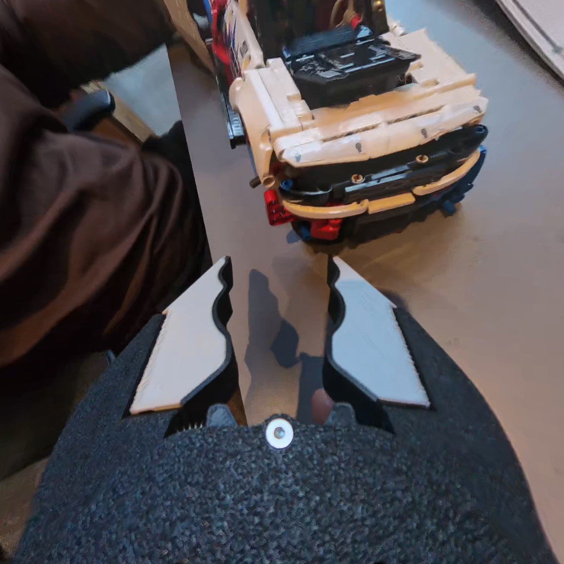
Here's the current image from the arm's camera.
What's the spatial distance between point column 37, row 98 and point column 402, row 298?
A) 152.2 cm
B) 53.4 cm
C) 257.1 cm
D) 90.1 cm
B
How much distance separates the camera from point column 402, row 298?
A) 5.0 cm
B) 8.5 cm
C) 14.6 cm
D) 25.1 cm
C
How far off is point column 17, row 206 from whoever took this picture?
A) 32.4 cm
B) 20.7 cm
B
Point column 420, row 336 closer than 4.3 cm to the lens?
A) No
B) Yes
A
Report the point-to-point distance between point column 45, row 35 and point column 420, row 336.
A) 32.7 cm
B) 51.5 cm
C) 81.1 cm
B
